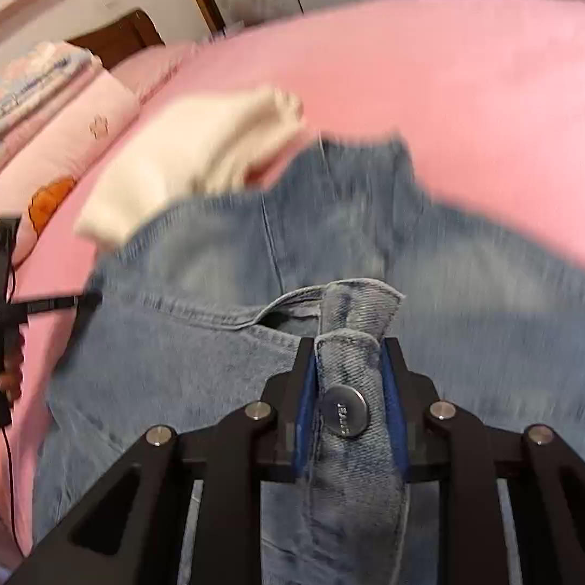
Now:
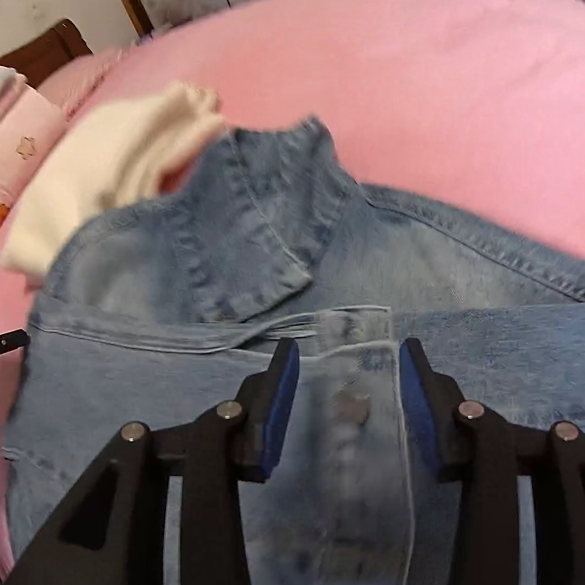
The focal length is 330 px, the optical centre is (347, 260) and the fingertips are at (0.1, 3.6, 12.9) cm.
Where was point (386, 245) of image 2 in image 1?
[451, 252]
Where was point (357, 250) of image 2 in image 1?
[427, 254]
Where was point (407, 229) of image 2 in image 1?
[470, 240]
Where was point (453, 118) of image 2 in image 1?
[516, 145]
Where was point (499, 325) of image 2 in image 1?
[537, 329]
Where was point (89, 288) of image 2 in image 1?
[173, 262]
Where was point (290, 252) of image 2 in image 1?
[371, 249]
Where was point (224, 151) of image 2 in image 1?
[314, 156]
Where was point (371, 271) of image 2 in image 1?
[438, 272]
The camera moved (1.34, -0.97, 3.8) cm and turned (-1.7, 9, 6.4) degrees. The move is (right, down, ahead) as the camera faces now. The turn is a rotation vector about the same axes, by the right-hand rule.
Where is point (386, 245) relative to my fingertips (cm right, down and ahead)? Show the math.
Same point in image 1: (451, 252)
Lens distortion: small
Corrected for the turn = (451, 252) rotated by (1.7, -9, -6.4) degrees = (394, 234)
Parallax in y = 234 − 245 = -11 px
Pixels from centre = 234 − 260 = -26 px
Depth = (focal length × move down − pixels from centre × move ahead) ÷ parallax = (330 × (-0.97) − (-26) × 3.8) ÷ (-11) = (-320.1 − (-98.8)) ÷ (-11) = -221.3 ÷ (-11) = 20.1 cm
Right of the camera = (x − centre x) × depth ÷ focal length = (386 − 347) × 20.1 ÷ 330 = 2.4 cm
Down from the camera = (y − centre y) × depth ÷ focal length = (245 − 260) × 20.1 ÷ 330 = -0.9 cm
From the fingertips = (right, down, depth) − fingertips = (2.4, -0.9, 20.1) − (0.1, 3.6, 12.9) = (2.3, -4.5, 7.2) cm
Is that point where the fingertips would close? no
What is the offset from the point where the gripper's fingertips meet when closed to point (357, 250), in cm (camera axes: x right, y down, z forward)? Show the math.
Same point in image 1: (427, 254)
Lens distortion: too large to triangulate
Estimated depth ≈ 19.7 cm
Right of the camera = (x − centre x) × depth ÷ focal length = (357 − 347) × 19.7 ÷ 330 = 0.6 cm
Down from the camera = (y − centre y) × depth ÷ focal length = (250 − 260) × 19.7 ÷ 330 = -0.6 cm
From the fingertips = (right, down, depth) − fingertips = (0.6, -0.6, 19.7) − (0.1, 3.6, 12.9) = (0.5, -4.2, 6.8) cm
Is that point where the fingertips would close? no
